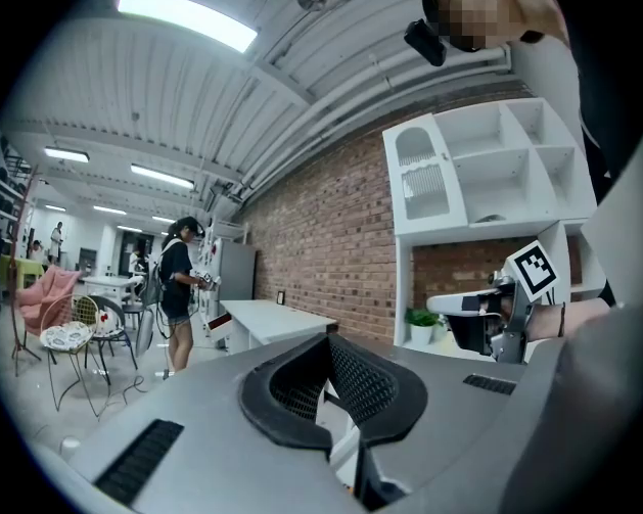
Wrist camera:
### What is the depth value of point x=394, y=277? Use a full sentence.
As far as I can tell, point x=394, y=277 is 0.93 m from the camera.

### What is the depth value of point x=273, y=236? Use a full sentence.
As far as I can tell, point x=273, y=236 is 2.01 m from the camera.

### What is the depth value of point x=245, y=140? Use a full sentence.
As far as I can tell, point x=245, y=140 is 1.78 m from the camera.

